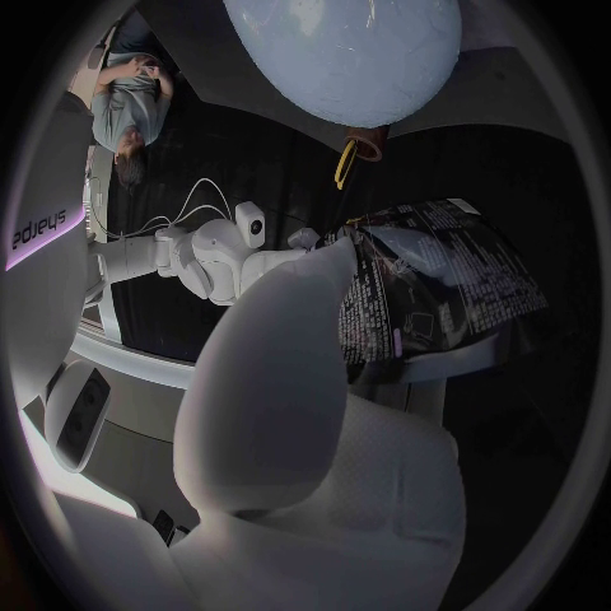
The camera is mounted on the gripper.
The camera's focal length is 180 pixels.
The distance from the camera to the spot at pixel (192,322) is 50.0in.
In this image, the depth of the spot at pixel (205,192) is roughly 38.2in.
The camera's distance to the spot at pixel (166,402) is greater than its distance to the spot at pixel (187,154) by 10.0in.
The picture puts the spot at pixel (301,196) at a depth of 41.6in.
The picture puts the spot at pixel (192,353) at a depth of 54.8in.
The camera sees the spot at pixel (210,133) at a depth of 31.2in.
